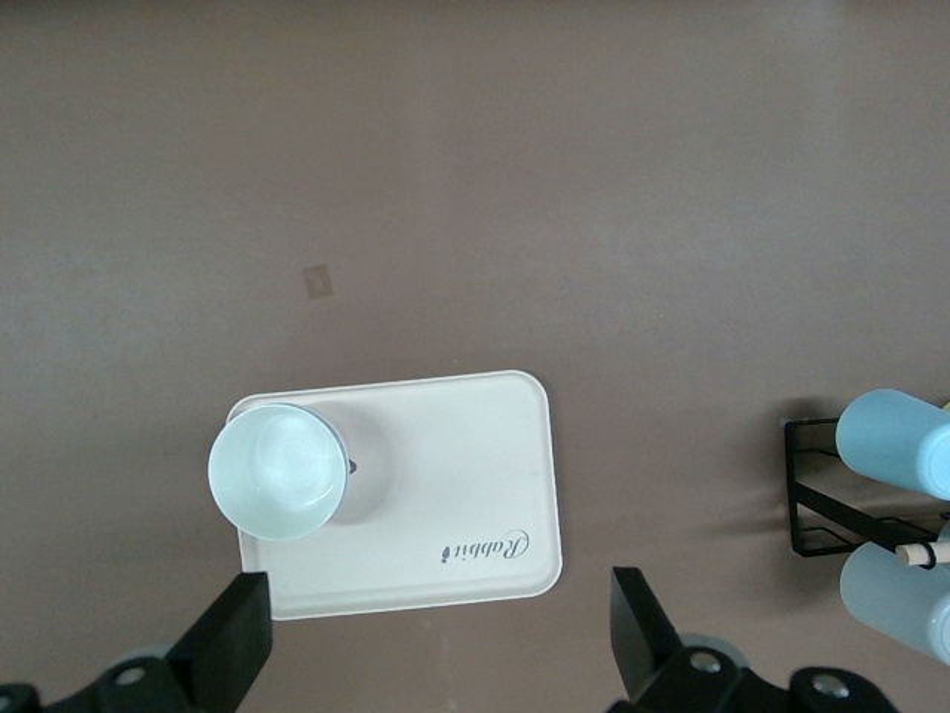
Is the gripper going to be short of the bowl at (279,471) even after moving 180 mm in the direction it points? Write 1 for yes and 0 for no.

1

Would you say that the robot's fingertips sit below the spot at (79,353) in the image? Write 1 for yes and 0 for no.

1

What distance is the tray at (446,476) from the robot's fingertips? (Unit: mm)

396

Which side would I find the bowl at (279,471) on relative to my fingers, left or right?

left

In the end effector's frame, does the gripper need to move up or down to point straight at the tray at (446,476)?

down

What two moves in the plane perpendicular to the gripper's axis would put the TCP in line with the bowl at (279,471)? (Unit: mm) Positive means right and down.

(-178, 73)

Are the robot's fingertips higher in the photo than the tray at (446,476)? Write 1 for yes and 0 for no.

0

